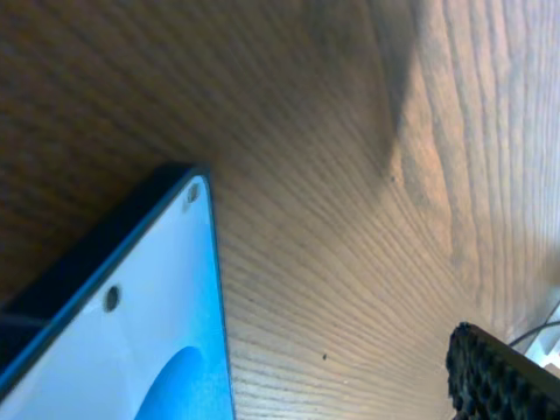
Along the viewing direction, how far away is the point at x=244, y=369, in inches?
around 5.1 inches
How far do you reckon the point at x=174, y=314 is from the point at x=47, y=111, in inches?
around 1.7 inches
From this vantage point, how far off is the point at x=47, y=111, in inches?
around 2.6 inches
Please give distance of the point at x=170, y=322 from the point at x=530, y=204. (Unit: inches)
around 10.2 inches
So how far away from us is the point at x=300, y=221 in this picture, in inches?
around 4.5 inches
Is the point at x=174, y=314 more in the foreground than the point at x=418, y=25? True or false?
true
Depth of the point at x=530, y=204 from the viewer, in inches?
around 9.7 inches
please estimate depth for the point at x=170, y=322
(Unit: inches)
around 3.0 inches
